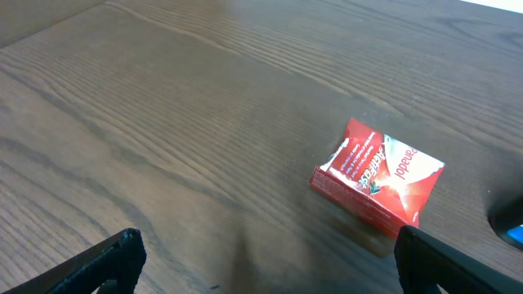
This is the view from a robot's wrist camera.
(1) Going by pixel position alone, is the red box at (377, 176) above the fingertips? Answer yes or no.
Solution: Yes.
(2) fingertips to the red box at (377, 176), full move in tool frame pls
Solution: Right by 8.8 centimetres, down by 3.7 centimetres, forward by 10.1 centimetres.
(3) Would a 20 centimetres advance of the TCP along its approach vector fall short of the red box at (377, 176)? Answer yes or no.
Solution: No.
